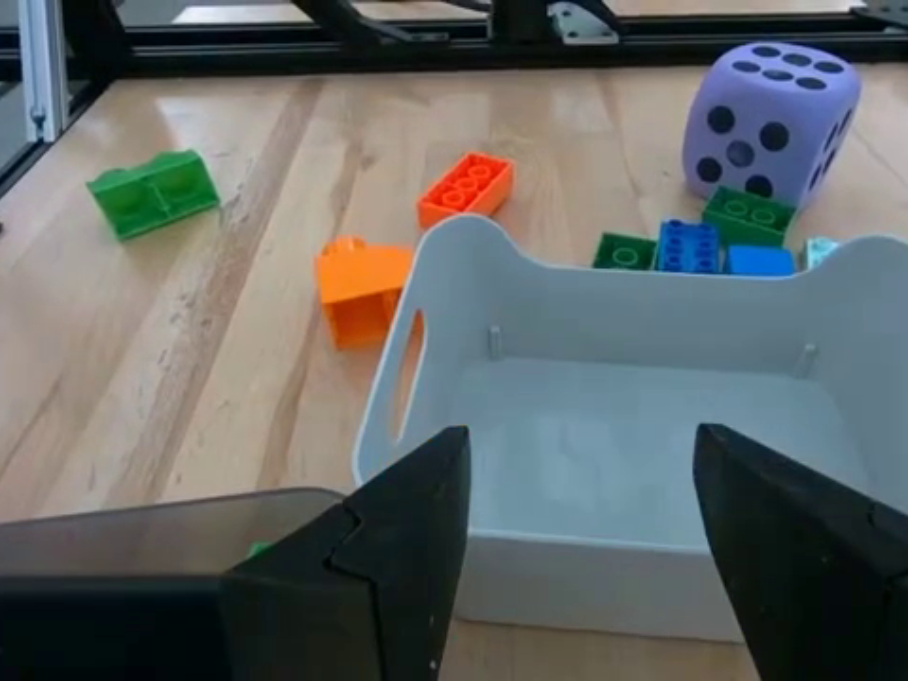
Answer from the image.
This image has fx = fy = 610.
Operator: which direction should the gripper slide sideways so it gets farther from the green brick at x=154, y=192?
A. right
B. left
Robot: A.
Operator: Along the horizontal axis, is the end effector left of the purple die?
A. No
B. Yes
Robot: B.
